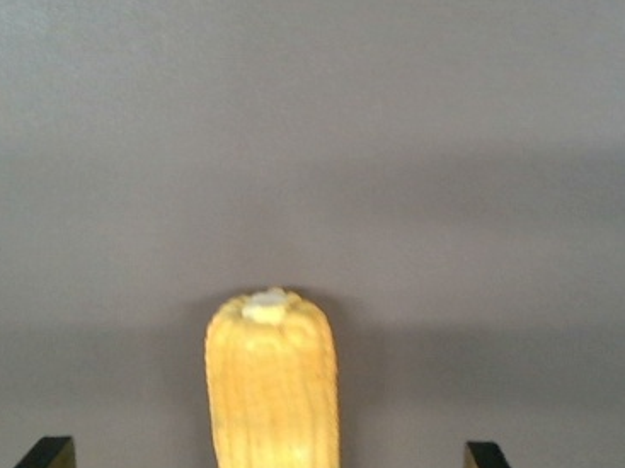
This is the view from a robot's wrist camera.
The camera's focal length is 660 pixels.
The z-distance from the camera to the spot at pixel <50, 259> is 27.7cm.
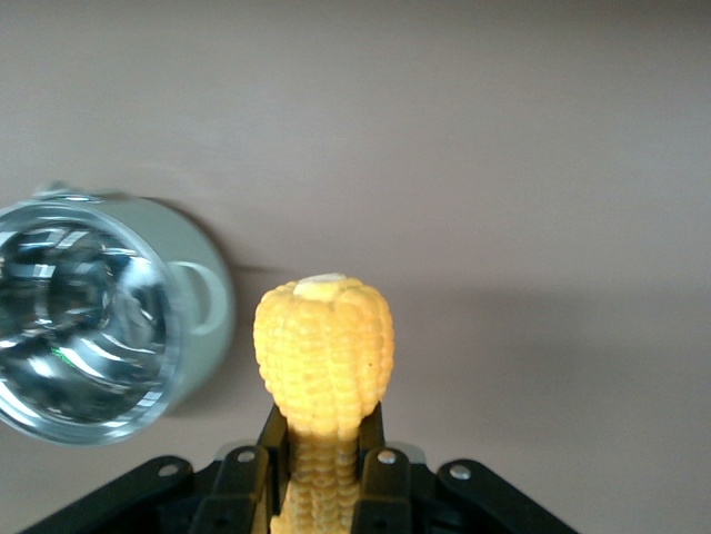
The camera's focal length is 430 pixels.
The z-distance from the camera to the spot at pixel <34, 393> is 42.8cm.
